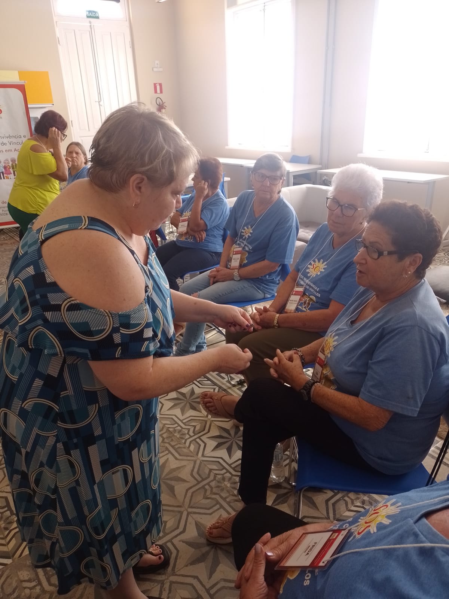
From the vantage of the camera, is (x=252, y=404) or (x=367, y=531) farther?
(x=252, y=404)

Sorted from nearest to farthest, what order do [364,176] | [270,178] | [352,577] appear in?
[352,577], [364,176], [270,178]

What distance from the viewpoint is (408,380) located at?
120cm

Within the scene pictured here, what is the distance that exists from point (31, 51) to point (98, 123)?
5.06 ft

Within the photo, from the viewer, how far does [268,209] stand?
8.57ft

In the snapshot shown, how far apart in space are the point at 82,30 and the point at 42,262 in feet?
27.3

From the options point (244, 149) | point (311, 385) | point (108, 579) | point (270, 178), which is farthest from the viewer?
point (244, 149)

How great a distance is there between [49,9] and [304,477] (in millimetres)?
8335

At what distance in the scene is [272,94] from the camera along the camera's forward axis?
288 inches

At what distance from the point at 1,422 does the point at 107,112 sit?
8.20 m

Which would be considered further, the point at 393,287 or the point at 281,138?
the point at 281,138

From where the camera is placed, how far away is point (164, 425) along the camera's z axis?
236 centimetres

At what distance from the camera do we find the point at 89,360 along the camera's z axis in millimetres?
909

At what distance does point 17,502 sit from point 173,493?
894mm

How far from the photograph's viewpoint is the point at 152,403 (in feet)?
3.80

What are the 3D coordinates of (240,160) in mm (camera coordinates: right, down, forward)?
(277, -2473, 7496)

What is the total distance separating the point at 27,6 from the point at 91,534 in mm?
8186

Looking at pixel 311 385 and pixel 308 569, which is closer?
pixel 308 569

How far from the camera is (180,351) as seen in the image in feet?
9.51

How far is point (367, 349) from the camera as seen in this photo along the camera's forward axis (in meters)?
1.32

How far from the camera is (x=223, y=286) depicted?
2705 millimetres

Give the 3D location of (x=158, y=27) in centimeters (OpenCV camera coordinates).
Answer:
(-130, -536, 829)

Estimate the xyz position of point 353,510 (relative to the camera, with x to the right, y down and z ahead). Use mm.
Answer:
(551, 899, 1792)
